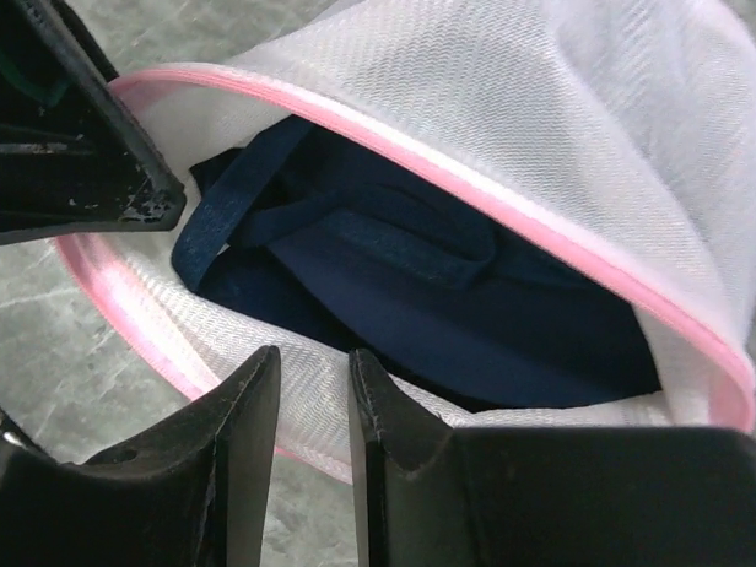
Prompt: Current distance from fingertips to the bag at pixel [579, 113]?
Response: 3.6 in

